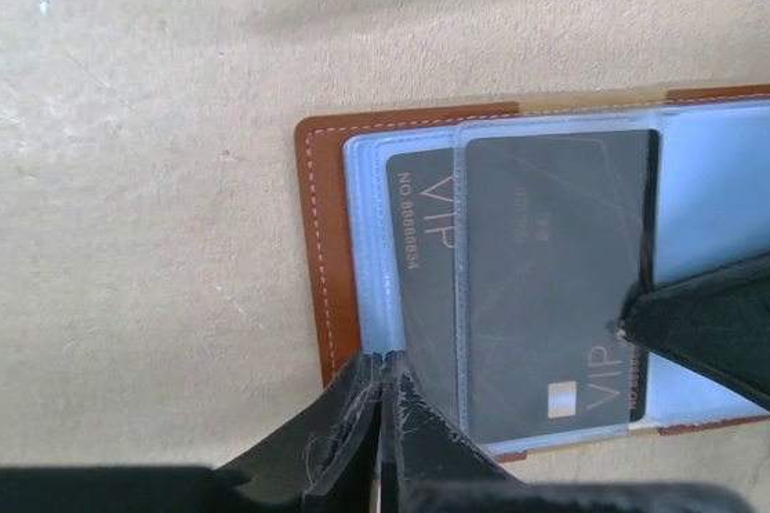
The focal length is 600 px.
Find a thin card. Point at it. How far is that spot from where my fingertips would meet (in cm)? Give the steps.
Where the fingertips would meet: at (382, 365), depth ≈ 14.8 cm
Thin card: at (560, 190), depth ≈ 16.3 cm
Ahead = object depth - fingertip depth = 16.3 - 14.8 = 1.5 cm
Right of the fingertips ≈ 4.8 cm
Down from the fingertips ≈ -4.5 cm
Distance = √(ahead² + right² + down²) = √(1.5² + 4.8² + (-4.5)²) = 6.7 cm
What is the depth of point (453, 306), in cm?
16.6
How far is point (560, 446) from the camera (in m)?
0.183
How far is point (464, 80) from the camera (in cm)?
15.4
